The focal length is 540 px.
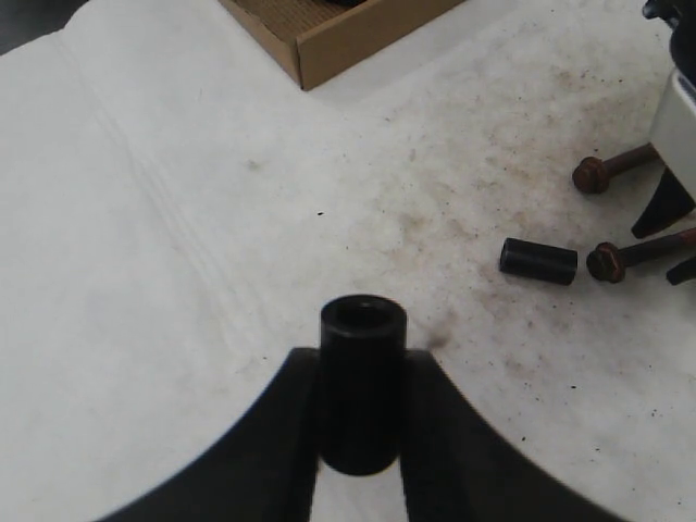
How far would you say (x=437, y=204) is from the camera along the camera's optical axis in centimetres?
29.7

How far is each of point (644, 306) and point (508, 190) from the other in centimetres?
8.8

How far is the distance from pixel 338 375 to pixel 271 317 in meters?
0.173

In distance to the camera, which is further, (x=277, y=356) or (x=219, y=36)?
(x=219, y=36)

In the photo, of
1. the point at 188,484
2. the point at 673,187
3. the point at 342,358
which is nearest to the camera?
the point at 188,484

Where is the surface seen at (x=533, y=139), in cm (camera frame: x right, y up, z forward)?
(10.8, 5.7, 31.5)

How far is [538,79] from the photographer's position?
0.337 m

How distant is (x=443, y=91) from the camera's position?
0.338 meters

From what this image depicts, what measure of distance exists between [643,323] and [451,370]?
9.4 cm

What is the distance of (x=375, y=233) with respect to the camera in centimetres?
29.1

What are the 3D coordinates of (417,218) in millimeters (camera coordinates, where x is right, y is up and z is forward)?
(37, 11, 294)

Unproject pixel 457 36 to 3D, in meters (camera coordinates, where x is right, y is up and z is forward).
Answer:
(0.072, 0.134, 0.360)

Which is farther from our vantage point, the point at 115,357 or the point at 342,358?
the point at 115,357

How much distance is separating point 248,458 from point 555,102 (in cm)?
31.0

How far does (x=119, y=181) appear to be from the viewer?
1.048 feet

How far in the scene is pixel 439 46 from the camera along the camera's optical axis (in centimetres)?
35.7

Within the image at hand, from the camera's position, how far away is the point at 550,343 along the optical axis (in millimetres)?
256

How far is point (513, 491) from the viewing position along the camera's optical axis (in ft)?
0.218

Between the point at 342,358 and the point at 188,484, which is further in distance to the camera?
the point at 342,358

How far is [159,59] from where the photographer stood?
1.204 ft

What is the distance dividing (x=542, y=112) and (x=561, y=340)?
0.143 metres

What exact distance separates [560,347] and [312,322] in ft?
0.391

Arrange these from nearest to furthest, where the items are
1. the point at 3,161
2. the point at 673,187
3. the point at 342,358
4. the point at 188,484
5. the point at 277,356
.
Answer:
the point at 188,484 → the point at 342,358 → the point at 673,187 → the point at 277,356 → the point at 3,161
